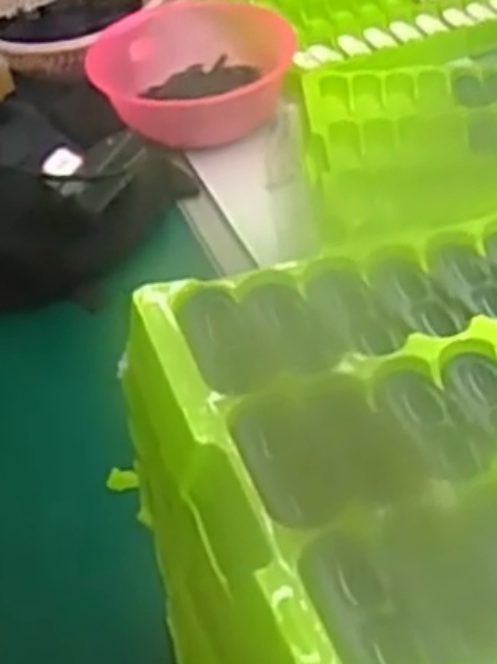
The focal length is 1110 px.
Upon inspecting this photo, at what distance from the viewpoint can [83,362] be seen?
0.767 meters

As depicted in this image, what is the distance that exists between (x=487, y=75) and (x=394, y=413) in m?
0.675

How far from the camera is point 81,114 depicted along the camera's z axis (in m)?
1.030

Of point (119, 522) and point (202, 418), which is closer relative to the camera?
point (202, 418)

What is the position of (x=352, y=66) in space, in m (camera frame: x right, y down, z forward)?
(0.097, -0.248, 1.023)

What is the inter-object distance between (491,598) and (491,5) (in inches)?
35.89

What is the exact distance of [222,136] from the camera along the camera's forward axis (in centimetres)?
101.5

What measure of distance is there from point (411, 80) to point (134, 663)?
592mm

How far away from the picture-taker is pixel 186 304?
506 millimetres

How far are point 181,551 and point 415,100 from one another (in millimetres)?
672

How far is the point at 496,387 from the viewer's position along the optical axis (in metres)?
0.458

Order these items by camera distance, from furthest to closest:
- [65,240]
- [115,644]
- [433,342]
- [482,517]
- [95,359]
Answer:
1. [65,240]
2. [95,359]
3. [115,644]
4. [433,342]
5. [482,517]

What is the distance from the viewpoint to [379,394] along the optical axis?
1.494 ft

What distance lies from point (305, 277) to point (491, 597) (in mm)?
195

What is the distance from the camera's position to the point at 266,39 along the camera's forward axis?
42.12 inches

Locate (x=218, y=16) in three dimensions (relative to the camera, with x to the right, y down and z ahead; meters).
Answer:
(-0.028, -0.308, 1.076)

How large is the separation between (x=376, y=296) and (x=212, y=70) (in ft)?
2.099

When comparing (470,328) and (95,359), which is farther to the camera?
(95,359)

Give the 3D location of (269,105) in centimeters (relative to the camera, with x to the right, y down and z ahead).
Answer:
(2.0, -20.6, 100.4)

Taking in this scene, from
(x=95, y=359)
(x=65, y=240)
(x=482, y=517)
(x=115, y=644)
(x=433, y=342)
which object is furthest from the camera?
(x=65, y=240)

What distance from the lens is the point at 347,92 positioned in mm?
997

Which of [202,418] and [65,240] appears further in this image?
[65,240]

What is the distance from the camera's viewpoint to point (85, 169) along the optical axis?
2.853 ft
